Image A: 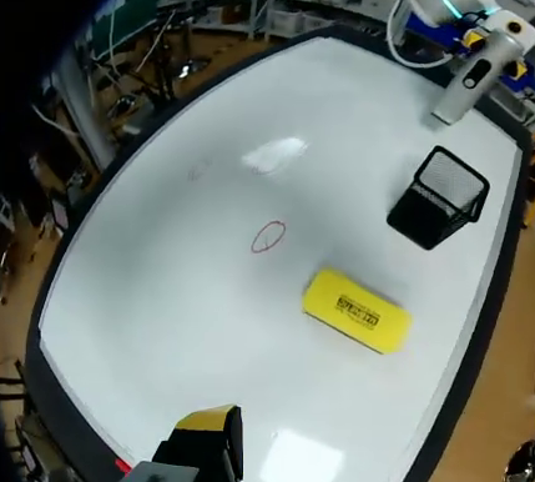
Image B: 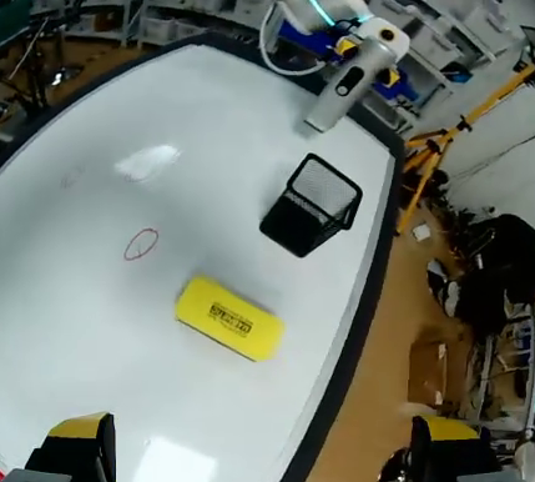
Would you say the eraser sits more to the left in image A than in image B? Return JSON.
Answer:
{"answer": "no"}
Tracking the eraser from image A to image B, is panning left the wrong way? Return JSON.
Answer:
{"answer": "no"}
